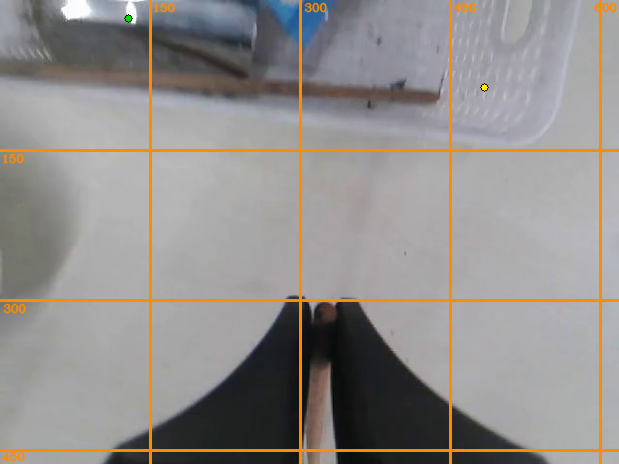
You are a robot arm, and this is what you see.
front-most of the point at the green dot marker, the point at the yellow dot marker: point at the green dot marker
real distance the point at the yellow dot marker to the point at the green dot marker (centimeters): 19.6
